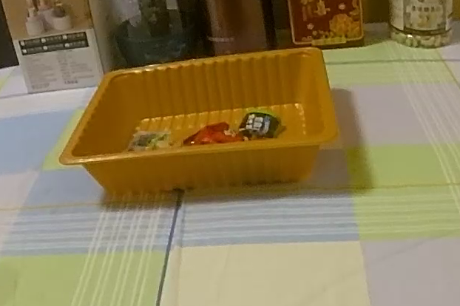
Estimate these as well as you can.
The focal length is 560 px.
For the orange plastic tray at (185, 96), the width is 27.2 cm.
